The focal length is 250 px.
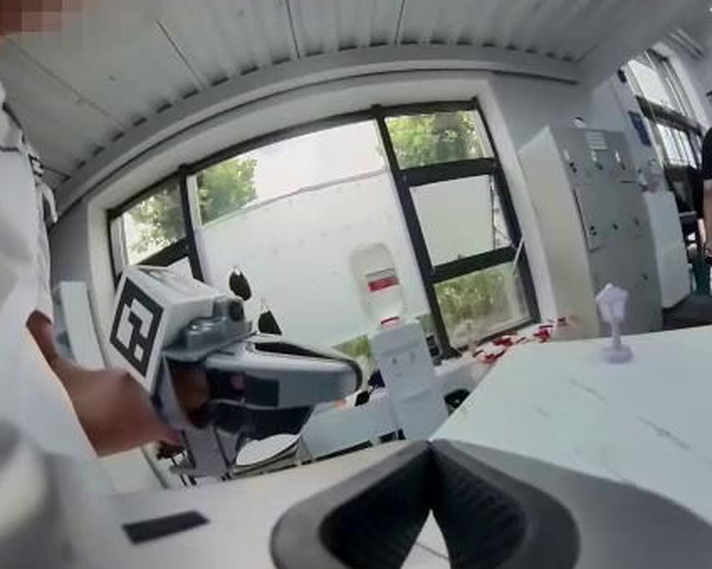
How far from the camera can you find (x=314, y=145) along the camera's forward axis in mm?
2100

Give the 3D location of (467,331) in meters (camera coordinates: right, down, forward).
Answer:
(0.818, 0.345, 1.727)

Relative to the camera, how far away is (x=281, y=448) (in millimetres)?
1283

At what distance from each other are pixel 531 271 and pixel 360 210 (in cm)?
155.8

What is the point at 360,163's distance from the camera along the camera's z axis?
2074mm

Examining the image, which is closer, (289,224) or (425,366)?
(425,366)

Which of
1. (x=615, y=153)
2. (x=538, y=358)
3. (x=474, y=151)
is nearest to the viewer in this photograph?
(x=538, y=358)

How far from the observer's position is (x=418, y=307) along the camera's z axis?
6.542 feet

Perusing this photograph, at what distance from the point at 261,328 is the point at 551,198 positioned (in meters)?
2.38

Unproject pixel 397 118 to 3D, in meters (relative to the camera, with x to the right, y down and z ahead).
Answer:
(0.286, -1.473, 2.061)

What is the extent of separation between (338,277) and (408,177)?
98.7cm

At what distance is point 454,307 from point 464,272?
31.2 centimetres

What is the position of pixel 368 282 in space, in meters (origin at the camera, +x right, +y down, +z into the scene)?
(0.069, -0.010, 1.442)

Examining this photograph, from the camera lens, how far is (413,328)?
1372 millimetres

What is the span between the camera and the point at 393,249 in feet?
6.66

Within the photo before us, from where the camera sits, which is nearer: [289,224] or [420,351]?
[420,351]

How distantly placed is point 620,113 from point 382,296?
3545 millimetres

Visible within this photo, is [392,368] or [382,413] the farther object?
[382,413]

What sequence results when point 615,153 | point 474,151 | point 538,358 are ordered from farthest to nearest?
point 474,151
point 615,153
point 538,358

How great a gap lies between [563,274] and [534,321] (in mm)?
615

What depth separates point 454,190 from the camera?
79.83 inches

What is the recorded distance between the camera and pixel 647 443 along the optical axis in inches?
6.31

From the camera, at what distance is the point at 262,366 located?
0.16 m
